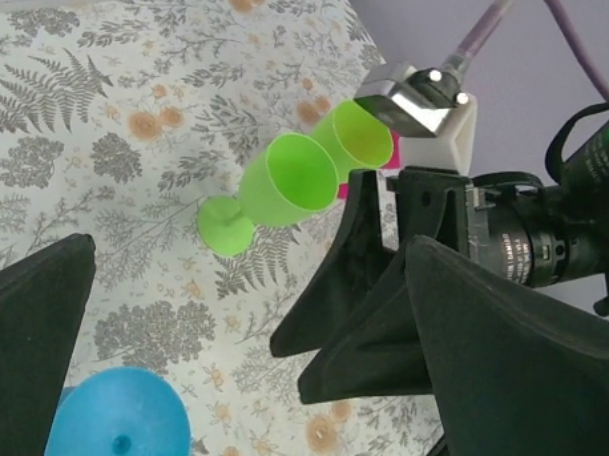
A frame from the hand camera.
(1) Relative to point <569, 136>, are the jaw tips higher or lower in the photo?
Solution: lower
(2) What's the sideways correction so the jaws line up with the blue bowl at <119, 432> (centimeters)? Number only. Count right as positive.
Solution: -6.9
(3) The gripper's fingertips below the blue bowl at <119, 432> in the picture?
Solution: no
